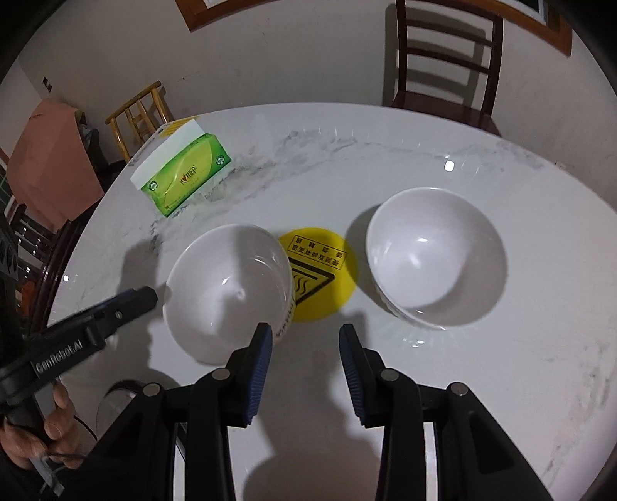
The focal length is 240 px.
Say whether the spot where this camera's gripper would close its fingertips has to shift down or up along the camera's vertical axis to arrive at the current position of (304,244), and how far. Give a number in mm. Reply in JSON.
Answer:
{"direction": "up", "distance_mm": 59}

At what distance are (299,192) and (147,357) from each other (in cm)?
27.4

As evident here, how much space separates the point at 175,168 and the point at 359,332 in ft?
1.018

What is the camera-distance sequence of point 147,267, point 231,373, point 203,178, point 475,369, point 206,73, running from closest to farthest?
point 231,373 → point 475,369 → point 147,267 → point 203,178 → point 206,73

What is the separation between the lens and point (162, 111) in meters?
0.876

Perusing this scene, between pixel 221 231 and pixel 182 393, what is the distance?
0.148 meters

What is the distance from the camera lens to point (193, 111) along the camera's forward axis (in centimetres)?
101.0

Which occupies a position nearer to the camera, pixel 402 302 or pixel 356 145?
pixel 402 302

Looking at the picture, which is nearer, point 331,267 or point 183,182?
point 331,267

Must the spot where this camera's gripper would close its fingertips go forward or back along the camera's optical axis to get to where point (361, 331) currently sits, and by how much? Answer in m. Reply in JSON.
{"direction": "forward", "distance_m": 0.065}

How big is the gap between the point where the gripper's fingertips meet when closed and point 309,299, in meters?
0.087

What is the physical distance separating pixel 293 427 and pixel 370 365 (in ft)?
0.442

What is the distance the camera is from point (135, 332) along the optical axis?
0.792 ft

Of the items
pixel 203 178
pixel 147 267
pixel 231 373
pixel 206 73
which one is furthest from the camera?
pixel 206 73

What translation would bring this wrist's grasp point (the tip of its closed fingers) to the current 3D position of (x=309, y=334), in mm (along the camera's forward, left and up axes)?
(73, -4, -23)

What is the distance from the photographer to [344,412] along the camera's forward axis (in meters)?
0.167

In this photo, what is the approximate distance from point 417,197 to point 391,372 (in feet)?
0.485

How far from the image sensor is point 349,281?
0.216 m

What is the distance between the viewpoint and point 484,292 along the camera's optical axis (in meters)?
0.142

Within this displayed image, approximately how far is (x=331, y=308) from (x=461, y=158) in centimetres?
27.2

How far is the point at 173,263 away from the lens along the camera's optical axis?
0.891 ft

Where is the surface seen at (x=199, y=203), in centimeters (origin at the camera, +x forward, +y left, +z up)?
(30.7, 14.9, 9.0)

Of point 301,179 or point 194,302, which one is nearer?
point 194,302

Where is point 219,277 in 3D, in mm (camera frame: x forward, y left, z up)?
(223, 84, -11)

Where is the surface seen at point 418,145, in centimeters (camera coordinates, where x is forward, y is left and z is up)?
(27.3, -16.0, 17.0)

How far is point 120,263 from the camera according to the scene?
11.96 inches

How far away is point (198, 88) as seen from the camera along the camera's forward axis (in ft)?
2.824
